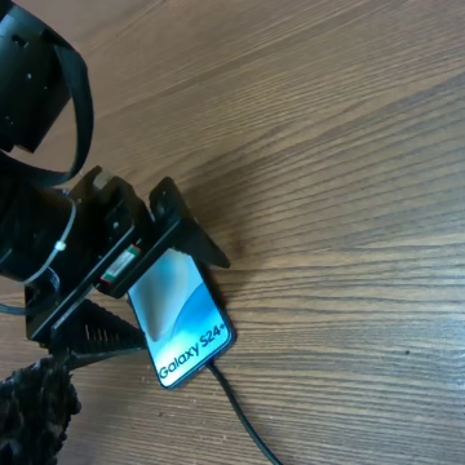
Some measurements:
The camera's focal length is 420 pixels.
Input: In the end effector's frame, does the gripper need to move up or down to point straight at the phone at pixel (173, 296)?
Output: down
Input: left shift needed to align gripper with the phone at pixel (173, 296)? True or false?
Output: True.
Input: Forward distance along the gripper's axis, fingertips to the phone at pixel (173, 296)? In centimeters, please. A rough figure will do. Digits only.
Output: 23
